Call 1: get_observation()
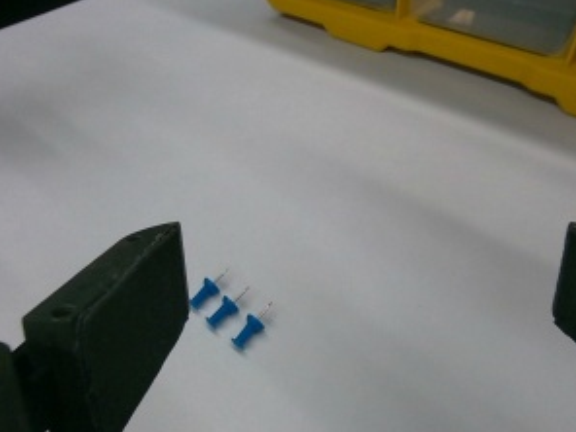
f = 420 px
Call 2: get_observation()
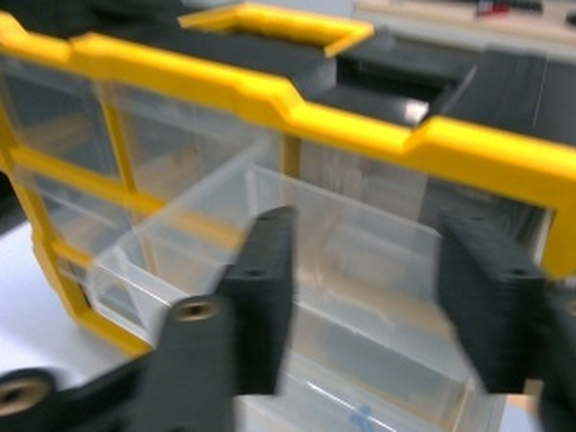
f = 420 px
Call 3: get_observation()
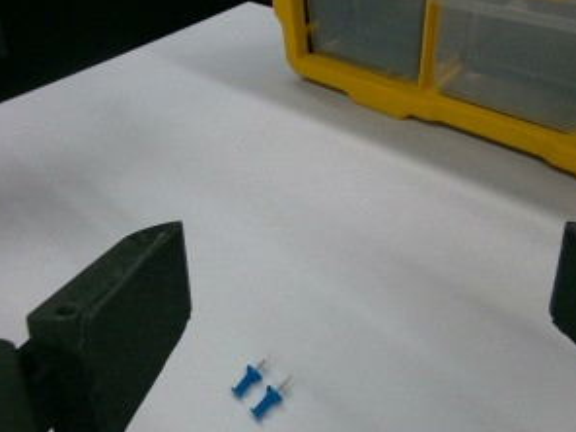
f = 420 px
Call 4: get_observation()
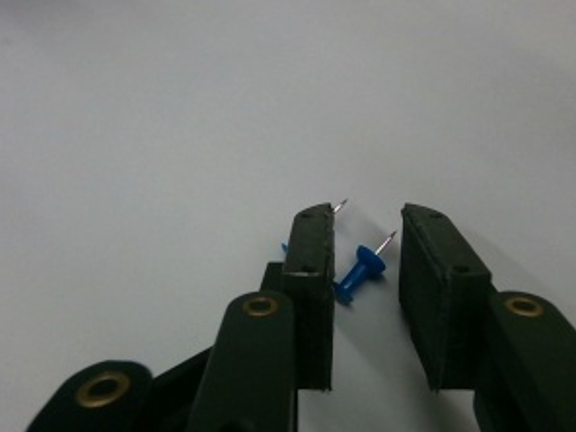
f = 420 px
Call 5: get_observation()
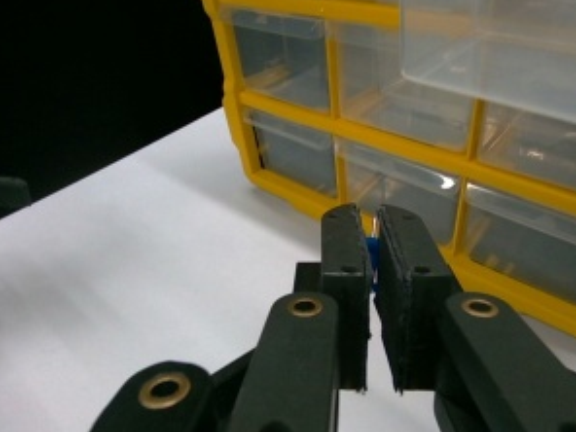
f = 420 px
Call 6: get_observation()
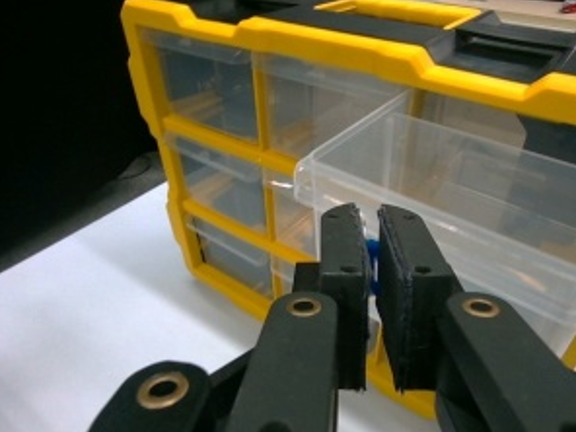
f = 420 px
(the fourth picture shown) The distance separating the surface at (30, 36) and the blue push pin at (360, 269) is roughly 6.6 in.
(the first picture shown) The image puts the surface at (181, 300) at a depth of 3.8 in.
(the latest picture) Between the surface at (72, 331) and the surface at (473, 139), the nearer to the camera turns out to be the surface at (473, 139).
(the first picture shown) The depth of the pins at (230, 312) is 7.3 in.
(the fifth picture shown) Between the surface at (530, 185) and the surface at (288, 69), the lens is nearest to the surface at (530, 185).
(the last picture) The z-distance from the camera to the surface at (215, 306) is 19.6 in.
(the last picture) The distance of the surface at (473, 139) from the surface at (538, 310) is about 3.7 in.
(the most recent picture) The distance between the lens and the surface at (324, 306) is 2.8 in.
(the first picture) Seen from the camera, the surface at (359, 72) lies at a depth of 12.0 in.
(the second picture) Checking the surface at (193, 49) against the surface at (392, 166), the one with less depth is the surface at (392, 166).
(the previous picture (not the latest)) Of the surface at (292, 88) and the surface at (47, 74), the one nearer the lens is the surface at (292, 88).
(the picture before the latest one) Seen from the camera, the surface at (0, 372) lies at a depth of 14.0 in.
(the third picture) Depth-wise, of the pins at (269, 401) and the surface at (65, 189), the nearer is the pins at (269, 401).
